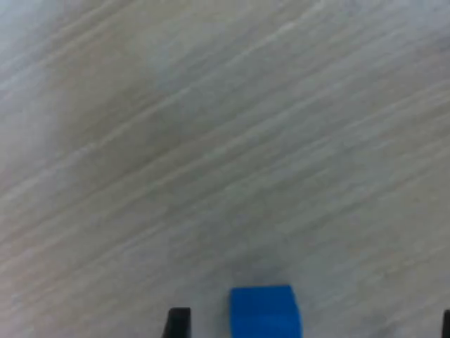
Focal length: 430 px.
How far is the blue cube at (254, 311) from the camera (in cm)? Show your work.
True span ≈ 2.5 cm
Endpoints: (229, 311), (299, 311)
Apparent span = 299 - 229 = 70 px
Distance from the camera = focal length × true span / apparent span = 430 × 2.5 / 70 = 15.4 cm
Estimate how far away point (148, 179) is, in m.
0.173
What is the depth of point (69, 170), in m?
0.174
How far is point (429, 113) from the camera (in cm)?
16.6
